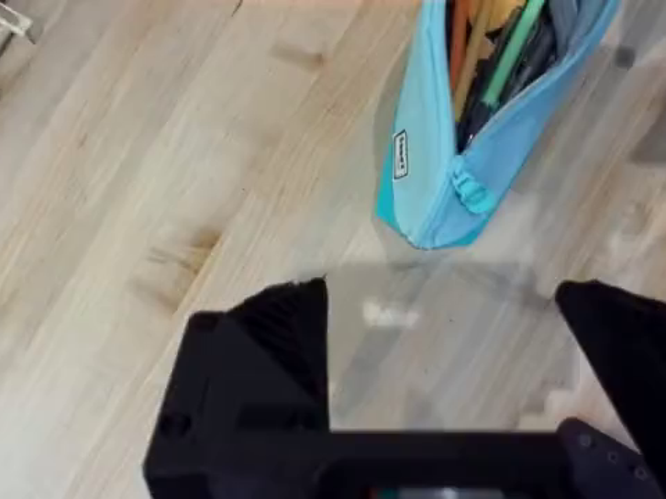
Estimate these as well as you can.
Checking: how far is the bag seen at [472, 187] from my camera right now? Measure in cm. Tell me briefly.
Answer: Around 30.3 centimeters.
Estimate how far from the lens the spot at [358, 327] is. Measure in cm. Tell me briefly.
Answer: Somewhere near 38.1 centimeters.
At what distance from the camera does the spot at [425, 423] appear? Measure in cm. Tell me briefly.
Answer: Estimated at 36.9 centimeters.
If I'm looking through this camera, how far away is the spot at [64, 301]? Measure in cm. Tell me briefly.
Answer: Its depth is about 40.7 centimeters.
Quick one: depth of the spot at [128, 212]? Measure in cm. Tell me briefly.
Answer: The spot at [128, 212] sits about 41.0 centimeters away.
How far does the spot at [53, 264] lie from the point of view of this shot? Measure in cm. Tell me briefly.
Answer: About 41.2 centimeters.
